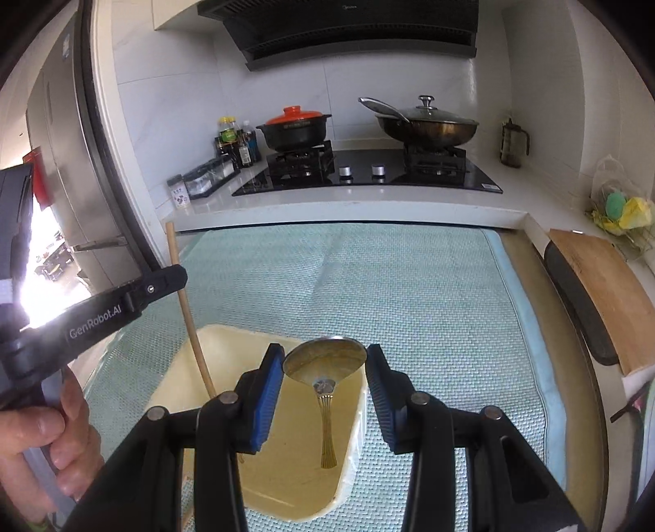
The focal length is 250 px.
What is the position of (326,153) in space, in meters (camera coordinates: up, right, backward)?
(0.435, 0.008, -0.769)

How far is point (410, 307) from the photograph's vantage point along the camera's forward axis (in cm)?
35.8

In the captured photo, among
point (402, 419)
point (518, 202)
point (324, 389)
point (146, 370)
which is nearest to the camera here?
point (402, 419)

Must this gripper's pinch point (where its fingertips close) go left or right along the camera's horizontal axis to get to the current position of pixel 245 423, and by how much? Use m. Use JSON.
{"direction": "left", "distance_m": 0.026}

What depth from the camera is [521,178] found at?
0.584m

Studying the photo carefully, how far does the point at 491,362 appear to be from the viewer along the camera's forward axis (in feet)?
0.868

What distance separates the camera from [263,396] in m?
0.081

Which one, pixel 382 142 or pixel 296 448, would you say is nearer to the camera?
pixel 296 448

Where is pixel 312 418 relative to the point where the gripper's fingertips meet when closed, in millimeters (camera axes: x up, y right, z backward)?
(-112, -13, -119)

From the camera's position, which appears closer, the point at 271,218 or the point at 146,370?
the point at 146,370

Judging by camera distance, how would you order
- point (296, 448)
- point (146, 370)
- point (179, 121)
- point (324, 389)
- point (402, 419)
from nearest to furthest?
point (402, 419), point (324, 389), point (296, 448), point (146, 370), point (179, 121)

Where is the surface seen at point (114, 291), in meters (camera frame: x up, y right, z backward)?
(-0.004, -0.092, -0.083)

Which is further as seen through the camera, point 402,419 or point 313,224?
point 313,224

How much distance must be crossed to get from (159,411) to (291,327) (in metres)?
0.304

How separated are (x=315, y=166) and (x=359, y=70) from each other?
1.648 ft

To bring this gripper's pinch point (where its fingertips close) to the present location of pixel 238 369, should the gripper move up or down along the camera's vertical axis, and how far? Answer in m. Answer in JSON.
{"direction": "down", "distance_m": 0.043}

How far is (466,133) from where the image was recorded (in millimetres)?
524

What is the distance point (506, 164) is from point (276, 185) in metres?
0.867

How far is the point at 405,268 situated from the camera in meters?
0.426

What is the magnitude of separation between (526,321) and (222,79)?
1.366 m

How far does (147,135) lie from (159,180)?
165 mm

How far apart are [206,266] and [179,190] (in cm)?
35.0

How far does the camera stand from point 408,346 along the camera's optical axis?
311 millimetres

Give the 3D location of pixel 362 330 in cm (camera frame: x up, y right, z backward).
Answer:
(-6.5, 5.3, -34.3)

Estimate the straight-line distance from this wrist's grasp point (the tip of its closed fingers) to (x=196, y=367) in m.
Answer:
0.147

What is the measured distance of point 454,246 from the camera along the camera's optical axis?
1.460 feet

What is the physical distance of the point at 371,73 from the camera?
28.33 inches
